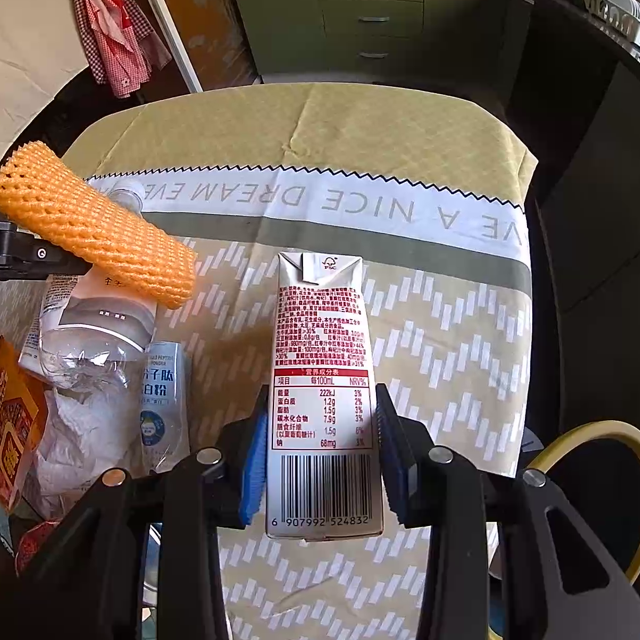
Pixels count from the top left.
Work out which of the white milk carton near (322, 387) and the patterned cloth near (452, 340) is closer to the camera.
white milk carton

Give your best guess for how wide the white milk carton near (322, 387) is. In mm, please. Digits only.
35

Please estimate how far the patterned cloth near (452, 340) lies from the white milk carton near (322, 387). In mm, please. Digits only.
102

